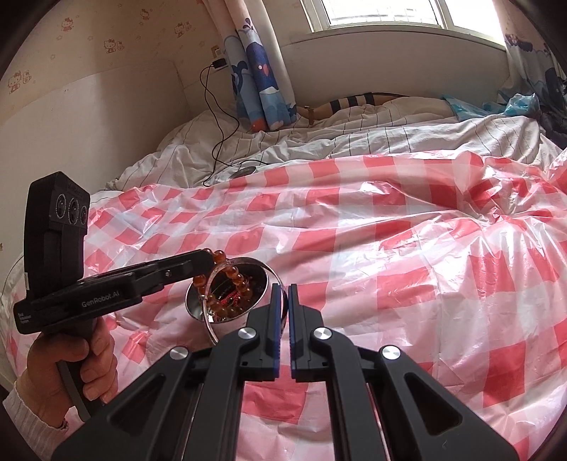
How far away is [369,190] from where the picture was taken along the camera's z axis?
347mm

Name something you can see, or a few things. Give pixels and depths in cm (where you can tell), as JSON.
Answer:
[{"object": "little metal bowl", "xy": [198, 301]}, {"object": "blue cartoon curtain", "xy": [260, 78], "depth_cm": 64.9}]

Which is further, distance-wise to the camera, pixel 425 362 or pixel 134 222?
pixel 134 222

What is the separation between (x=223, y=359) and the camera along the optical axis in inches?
2.50

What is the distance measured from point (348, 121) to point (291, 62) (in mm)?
417

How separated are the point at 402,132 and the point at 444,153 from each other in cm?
21.9

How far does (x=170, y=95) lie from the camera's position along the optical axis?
85.3cm

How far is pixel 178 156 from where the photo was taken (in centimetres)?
66.1

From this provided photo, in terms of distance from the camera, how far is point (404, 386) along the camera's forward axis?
4.8 centimetres

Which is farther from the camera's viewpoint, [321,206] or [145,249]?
[145,249]

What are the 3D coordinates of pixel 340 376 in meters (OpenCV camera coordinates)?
(0.017, 0.042, 0.056)

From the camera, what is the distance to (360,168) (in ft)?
1.239

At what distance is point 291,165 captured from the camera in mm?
458

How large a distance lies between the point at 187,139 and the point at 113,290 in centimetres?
78.8

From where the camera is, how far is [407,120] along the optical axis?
568 millimetres

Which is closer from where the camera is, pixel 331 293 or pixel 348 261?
pixel 331 293

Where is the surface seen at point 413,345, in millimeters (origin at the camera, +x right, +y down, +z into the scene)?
(105, 87, 139)

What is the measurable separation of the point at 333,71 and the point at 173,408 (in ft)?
3.439
